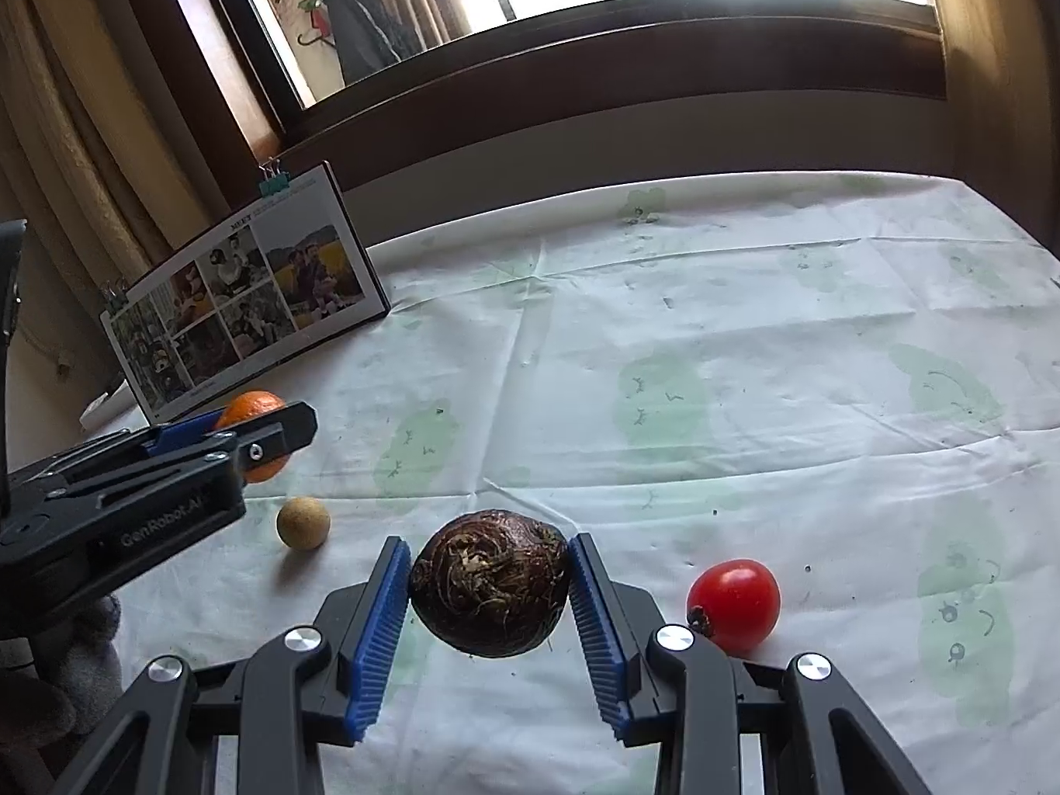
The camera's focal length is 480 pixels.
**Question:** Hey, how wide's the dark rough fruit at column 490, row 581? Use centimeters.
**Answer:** about 3.8 centimeters

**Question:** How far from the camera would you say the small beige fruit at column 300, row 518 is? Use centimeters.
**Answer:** about 20.8 centimeters

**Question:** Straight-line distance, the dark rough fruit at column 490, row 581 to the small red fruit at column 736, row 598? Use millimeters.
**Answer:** about 70 millimeters

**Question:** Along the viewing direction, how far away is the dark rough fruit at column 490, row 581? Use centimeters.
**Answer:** about 10.3 centimeters

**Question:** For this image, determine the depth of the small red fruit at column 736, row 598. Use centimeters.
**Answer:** about 11.3 centimeters

